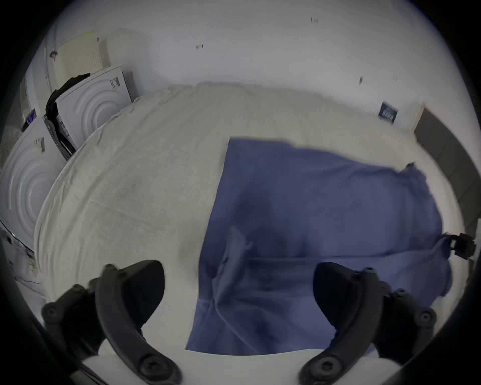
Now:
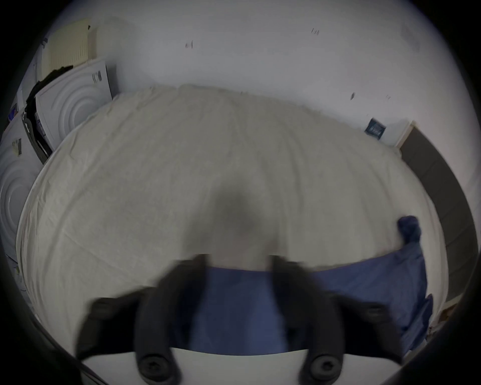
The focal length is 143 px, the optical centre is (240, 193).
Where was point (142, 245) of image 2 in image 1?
[168, 194]
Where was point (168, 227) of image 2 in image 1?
[194, 178]
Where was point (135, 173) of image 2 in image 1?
[164, 145]
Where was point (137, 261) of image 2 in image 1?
[161, 208]
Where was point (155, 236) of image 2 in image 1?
[181, 186]
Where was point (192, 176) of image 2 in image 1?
[215, 142]
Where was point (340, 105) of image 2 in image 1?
[350, 91]
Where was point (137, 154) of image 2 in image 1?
[164, 133]
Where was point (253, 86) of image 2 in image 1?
[265, 79]
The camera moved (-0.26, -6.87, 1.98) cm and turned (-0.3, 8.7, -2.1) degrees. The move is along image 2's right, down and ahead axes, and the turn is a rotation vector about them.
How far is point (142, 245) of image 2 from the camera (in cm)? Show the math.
Match in image 1: (168, 194)
Lens distortion: too large to triangulate
Depth by eye ≈ 14.5 cm
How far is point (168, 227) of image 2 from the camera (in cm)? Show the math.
Match in image 1: (194, 178)
Lens distortion: too large to triangulate
Depth by eye ≈ 16.5 cm
